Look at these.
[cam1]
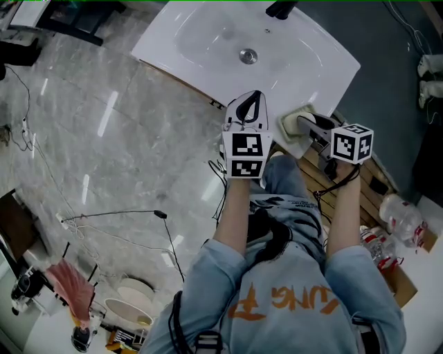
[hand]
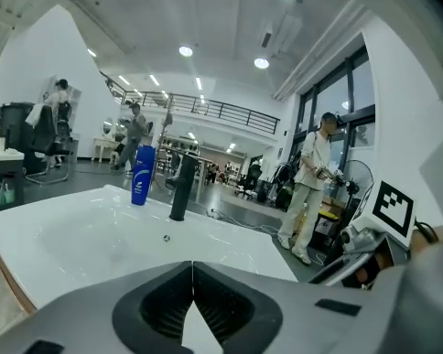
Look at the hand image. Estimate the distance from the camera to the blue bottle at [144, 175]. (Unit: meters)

0.36 metres

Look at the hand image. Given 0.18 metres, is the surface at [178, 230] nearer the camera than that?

no

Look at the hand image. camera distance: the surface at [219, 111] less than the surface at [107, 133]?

no

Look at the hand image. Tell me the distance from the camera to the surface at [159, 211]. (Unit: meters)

0.38 metres

